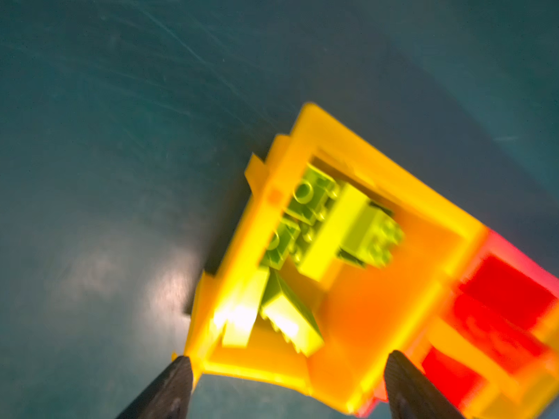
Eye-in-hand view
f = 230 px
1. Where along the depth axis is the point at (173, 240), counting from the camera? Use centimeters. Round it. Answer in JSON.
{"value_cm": 18}
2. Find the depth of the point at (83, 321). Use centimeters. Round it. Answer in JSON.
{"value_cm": 18}
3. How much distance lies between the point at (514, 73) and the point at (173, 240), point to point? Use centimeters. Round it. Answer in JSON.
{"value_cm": 30}
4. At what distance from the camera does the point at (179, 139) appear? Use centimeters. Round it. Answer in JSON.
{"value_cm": 16}
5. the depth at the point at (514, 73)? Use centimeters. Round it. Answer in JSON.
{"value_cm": 19}
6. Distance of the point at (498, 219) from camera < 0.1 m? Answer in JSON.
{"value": false}
